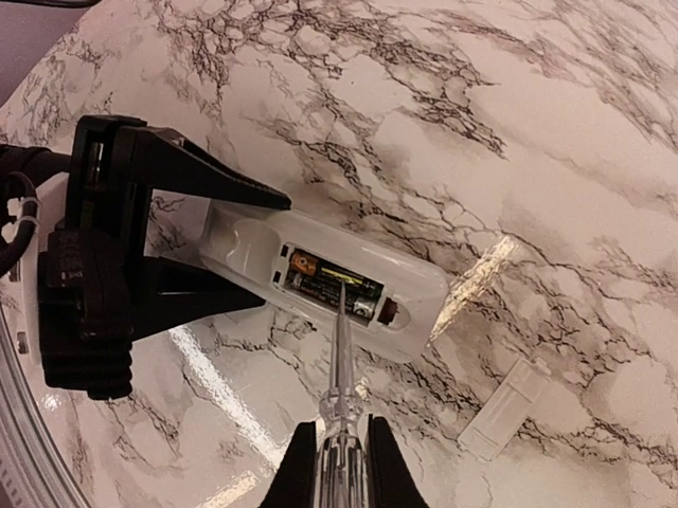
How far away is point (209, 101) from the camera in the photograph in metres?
0.25

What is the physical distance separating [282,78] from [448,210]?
150 millimetres

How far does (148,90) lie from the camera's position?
271mm

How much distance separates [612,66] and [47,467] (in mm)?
556

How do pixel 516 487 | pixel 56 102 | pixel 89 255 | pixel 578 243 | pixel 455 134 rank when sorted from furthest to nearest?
pixel 56 102, pixel 455 134, pixel 578 243, pixel 516 487, pixel 89 255

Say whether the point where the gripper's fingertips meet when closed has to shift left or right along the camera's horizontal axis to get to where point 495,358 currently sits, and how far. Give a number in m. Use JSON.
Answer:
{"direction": "right", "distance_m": 0.083}

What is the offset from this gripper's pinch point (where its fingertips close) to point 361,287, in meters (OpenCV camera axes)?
(0.012, -0.035, 0.068)

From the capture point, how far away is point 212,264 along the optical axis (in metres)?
0.19

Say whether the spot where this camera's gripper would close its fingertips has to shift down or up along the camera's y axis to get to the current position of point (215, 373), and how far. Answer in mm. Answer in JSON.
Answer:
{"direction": "down", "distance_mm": 20}

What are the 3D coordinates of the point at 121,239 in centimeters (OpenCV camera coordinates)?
(-8.8, -0.5, 13.6)

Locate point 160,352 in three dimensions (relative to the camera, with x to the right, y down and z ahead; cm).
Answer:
(-10.8, 6.4, 20.8)

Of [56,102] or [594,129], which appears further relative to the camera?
[56,102]

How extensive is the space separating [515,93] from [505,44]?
0.05 meters

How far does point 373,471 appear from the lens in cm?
6.7

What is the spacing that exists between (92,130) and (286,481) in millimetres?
137

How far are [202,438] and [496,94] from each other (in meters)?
0.28

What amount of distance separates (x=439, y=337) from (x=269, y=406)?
9.9 centimetres

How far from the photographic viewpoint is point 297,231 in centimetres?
17.0

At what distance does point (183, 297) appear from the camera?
0.542ft

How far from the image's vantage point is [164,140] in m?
0.13

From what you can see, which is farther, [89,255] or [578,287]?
[578,287]

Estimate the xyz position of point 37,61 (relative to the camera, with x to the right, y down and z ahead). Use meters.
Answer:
(-0.423, -0.274, 0.358)

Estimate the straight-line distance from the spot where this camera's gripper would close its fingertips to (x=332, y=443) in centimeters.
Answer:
0.6

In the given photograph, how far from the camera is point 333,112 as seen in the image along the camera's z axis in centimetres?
22.6

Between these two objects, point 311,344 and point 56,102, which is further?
point 56,102

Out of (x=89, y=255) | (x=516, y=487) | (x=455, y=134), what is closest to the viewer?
(x=89, y=255)

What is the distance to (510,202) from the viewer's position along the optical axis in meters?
0.19
